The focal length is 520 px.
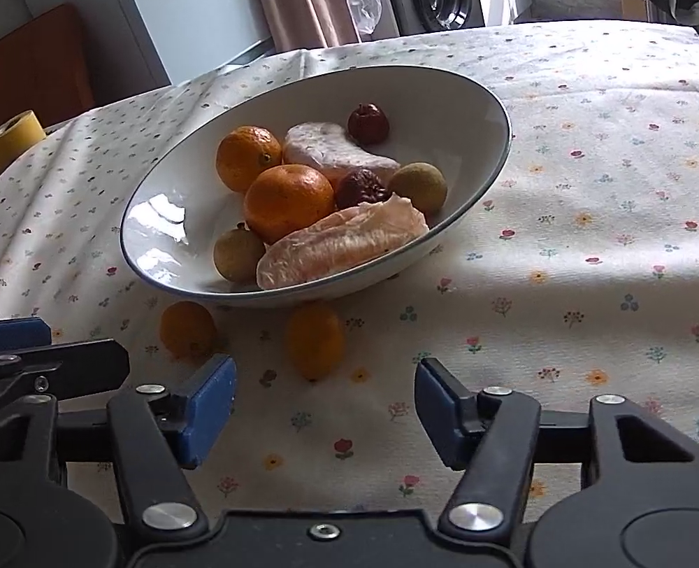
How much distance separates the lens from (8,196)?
459 millimetres

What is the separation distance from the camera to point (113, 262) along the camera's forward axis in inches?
12.02

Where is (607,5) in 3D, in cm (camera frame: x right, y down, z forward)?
(132.2, -135.4, 211.0)

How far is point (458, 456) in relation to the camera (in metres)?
0.097

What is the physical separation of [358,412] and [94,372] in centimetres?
9.4

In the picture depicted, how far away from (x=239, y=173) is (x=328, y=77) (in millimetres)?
98

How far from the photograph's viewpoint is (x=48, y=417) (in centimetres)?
7.9

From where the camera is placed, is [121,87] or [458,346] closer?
[458,346]

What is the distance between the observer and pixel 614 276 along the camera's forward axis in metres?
0.190

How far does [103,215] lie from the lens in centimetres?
35.9

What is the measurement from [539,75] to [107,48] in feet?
3.410

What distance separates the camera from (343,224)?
221 millimetres

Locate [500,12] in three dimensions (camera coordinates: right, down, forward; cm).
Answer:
(71.5, -123.2, 209.8)

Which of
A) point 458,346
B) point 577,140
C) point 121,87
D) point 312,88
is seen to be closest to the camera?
point 458,346

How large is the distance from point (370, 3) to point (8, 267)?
139.8 cm

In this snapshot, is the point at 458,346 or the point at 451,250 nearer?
the point at 458,346

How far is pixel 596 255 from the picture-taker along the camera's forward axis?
20.3 centimetres

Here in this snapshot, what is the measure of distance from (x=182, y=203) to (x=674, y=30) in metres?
0.432

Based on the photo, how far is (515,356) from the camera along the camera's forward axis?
187 mm

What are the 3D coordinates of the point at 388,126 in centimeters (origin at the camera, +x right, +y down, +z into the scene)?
(2.4, -9.5, 30.7)

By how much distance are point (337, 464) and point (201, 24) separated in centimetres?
112.0

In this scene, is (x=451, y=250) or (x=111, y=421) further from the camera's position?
(x=451, y=250)

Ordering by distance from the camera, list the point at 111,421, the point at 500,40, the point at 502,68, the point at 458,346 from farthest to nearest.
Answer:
the point at 500,40, the point at 502,68, the point at 458,346, the point at 111,421
